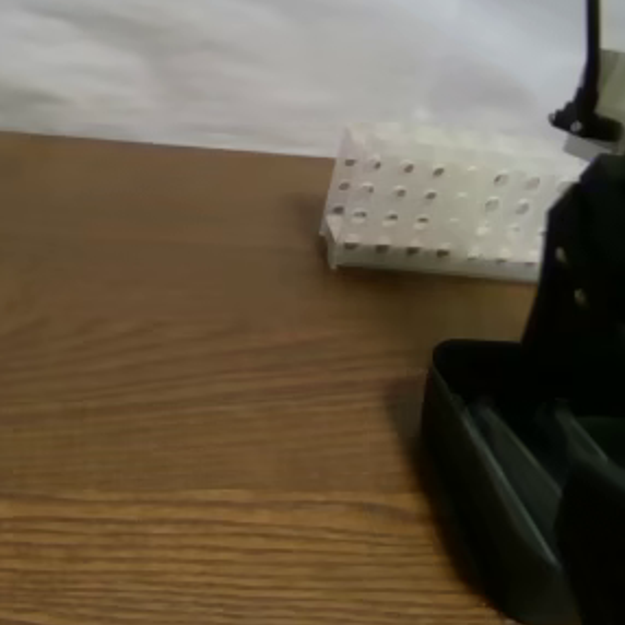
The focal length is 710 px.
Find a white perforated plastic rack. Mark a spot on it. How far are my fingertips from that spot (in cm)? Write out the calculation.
Where the fingertips would meet: pixel (211, 499), depth ≈ 9.7 cm
White perforated plastic rack: pixel (444, 193), depth ≈ 47.6 cm
Forward = object depth - fingertip depth = 47.6 - 9.7 = 37.9 cm
Right of the fingertips ≈ 15.8 cm
Down from the fingertips ≈ -6.6 cm
Straight-line distance = sqrt(forward^2 + right^2 + down^2) = sqrt(37.9^2 + 15.8^2 + (-6.6)^2) = 41.6 cm
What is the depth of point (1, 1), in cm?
55.8
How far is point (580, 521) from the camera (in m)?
0.09
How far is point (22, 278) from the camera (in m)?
0.43
